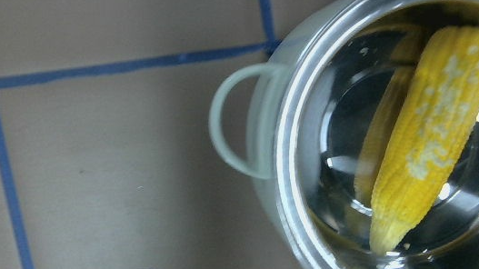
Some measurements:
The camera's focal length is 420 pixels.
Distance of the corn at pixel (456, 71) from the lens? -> Roughly 28.9 centimeters
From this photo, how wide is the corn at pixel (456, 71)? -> Roughly 4.8 centimeters
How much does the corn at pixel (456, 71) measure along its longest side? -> Roughly 18.1 centimeters
